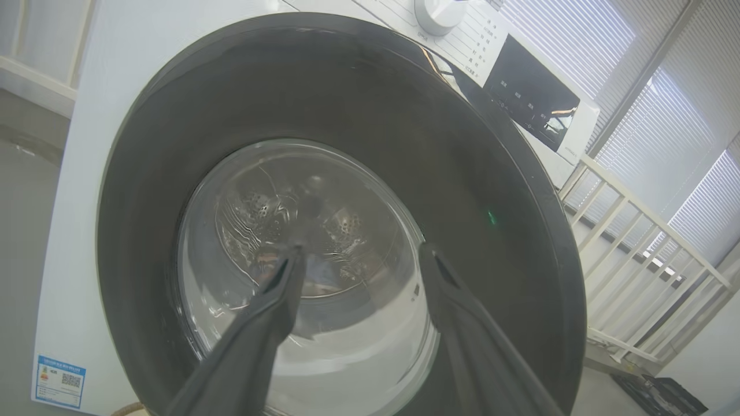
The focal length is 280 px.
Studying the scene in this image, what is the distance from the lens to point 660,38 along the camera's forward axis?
3.679 feet

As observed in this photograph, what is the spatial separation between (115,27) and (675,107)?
1932 millimetres

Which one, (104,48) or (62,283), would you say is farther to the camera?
(62,283)

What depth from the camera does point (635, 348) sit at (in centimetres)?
152.4

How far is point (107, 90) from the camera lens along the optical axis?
24.8cm

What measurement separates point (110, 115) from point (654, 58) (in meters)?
1.811

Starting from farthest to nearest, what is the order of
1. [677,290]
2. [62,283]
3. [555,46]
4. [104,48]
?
[677,290]
[555,46]
[62,283]
[104,48]

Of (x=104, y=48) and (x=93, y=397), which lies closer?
(x=104, y=48)

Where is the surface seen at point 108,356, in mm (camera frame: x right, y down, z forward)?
(-345, 207, 355)

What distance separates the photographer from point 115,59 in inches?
9.44

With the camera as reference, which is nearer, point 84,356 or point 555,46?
point 84,356

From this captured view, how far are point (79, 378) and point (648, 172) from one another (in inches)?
79.60

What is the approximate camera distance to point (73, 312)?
32.5 cm

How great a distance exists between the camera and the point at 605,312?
1441mm

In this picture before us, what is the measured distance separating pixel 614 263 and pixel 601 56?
3.212ft

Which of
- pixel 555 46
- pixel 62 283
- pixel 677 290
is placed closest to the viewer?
pixel 62 283

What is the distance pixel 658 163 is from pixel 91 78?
1.953 metres

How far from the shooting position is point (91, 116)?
9.98 inches

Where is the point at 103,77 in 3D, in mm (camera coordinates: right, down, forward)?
(-240, -112, 244)

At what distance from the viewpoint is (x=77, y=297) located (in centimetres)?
31.9

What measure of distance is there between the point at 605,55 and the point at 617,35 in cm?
9.2

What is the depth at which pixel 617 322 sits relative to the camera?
1.465m

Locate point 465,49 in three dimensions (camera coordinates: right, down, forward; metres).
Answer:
(0.109, -0.169, 0.313)
